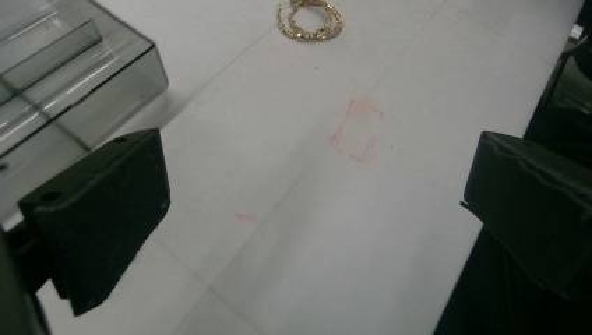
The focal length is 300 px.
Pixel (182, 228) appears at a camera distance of 0.17m.
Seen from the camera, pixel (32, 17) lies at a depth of 0.21m.
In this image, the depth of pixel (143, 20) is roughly 0.22m.
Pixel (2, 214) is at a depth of 0.15m.
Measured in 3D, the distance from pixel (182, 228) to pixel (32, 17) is 0.19m.
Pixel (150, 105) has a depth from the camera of 0.20m.
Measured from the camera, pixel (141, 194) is 0.08m away.
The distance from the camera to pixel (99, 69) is 0.20m.
